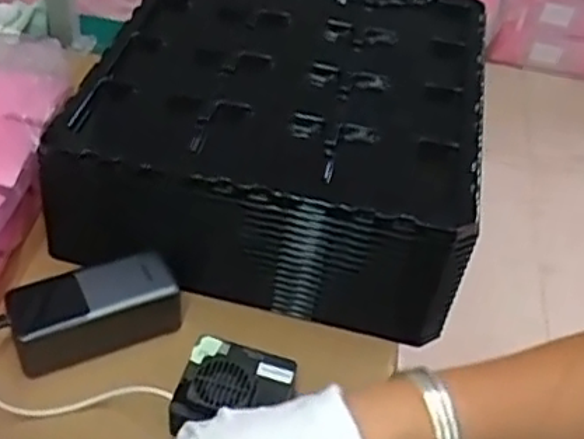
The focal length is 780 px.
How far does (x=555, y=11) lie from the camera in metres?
2.770

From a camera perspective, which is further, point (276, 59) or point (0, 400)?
point (276, 59)

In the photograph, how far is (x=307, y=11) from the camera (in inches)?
32.25

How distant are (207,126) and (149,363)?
0.199 metres

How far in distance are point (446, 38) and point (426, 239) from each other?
28.1 centimetres

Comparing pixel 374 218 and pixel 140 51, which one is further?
pixel 140 51

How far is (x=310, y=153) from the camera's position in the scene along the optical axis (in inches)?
26.25

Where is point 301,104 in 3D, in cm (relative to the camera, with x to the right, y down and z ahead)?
(0.8, -9.9, 67.4)

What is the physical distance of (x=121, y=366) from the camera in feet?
2.020

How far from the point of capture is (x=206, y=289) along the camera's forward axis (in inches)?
25.95

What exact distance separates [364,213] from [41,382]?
0.912 feet

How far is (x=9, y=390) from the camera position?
0.578 m

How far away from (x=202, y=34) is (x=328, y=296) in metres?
0.282

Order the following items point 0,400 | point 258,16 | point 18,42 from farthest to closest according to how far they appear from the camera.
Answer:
point 258,16, point 18,42, point 0,400

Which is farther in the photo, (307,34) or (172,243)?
(307,34)

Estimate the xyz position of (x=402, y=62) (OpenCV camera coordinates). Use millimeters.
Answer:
(102, -147, 745)

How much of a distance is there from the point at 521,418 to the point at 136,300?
0.953 feet

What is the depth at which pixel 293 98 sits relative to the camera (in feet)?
2.229

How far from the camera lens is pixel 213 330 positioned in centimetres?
66.0

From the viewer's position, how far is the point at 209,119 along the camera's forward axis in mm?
645

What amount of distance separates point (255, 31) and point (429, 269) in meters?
0.301

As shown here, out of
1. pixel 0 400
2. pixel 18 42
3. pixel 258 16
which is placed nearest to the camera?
pixel 0 400

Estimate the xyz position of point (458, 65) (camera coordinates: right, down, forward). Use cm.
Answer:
(15.2, -14.3, 74.1)
